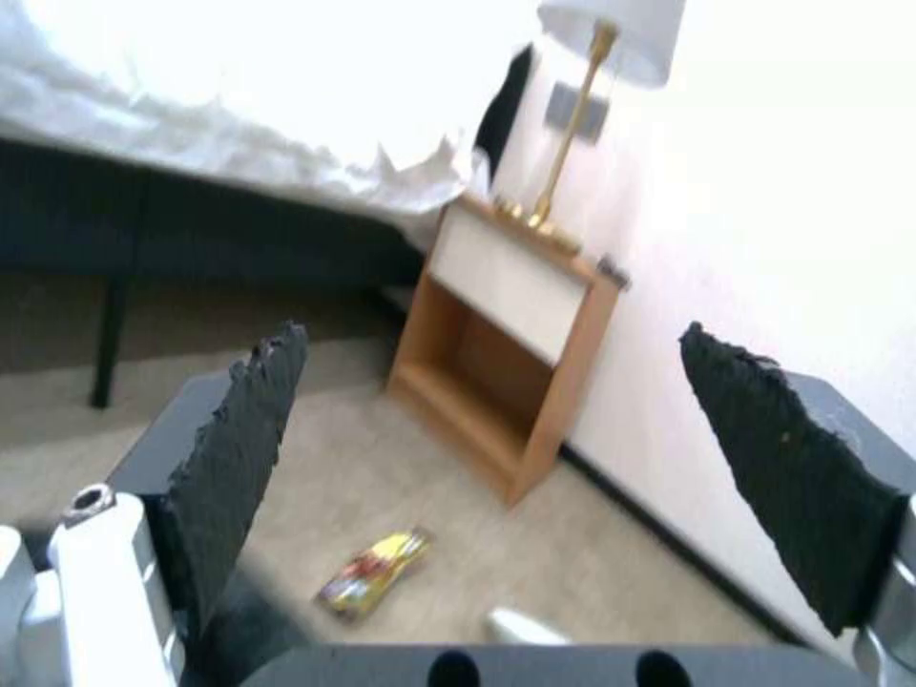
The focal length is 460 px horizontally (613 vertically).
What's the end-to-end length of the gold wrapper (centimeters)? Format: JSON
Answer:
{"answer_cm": 18.5}
